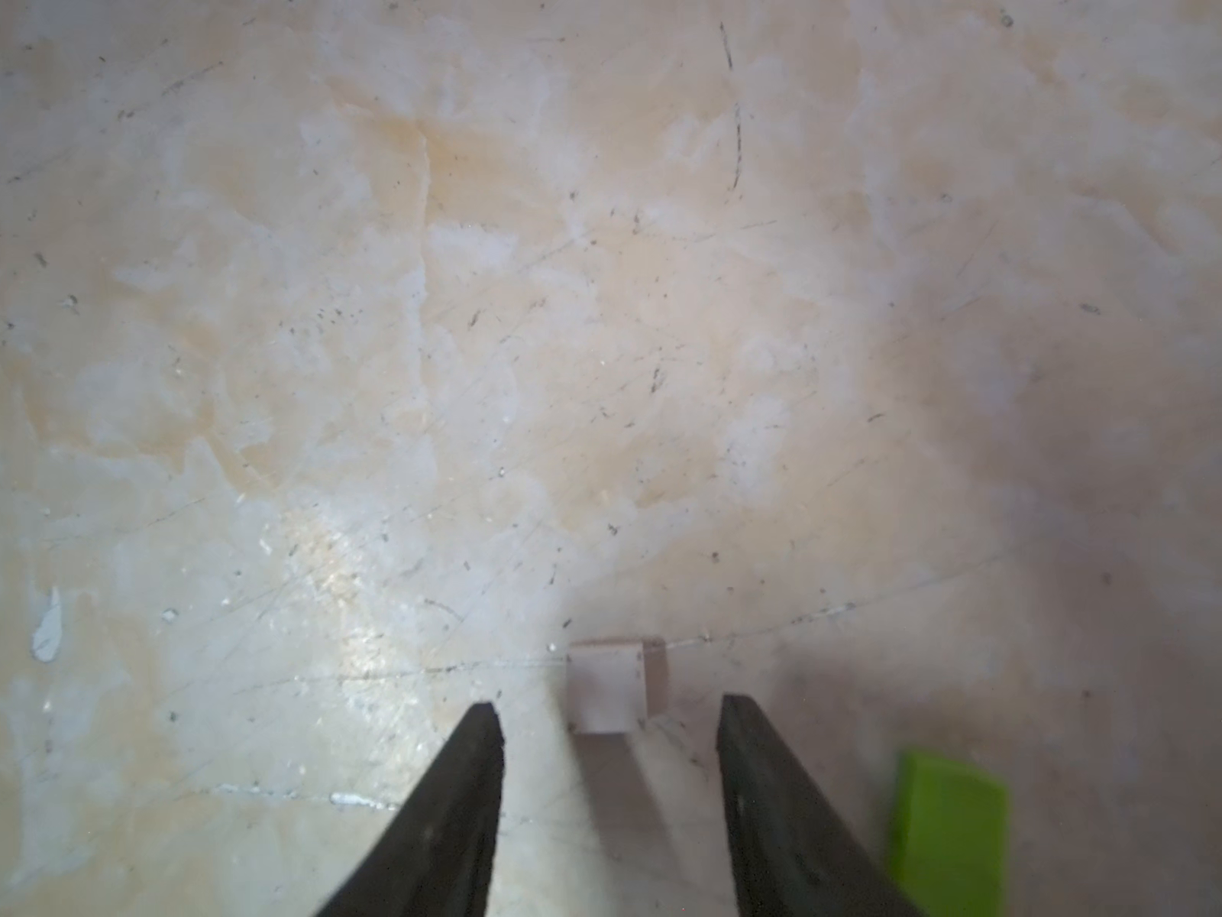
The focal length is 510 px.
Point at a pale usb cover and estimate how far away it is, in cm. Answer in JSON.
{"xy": [604, 675], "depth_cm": 11.6}
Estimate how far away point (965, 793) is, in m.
0.103
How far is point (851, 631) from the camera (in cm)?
11.6
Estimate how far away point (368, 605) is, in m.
0.125
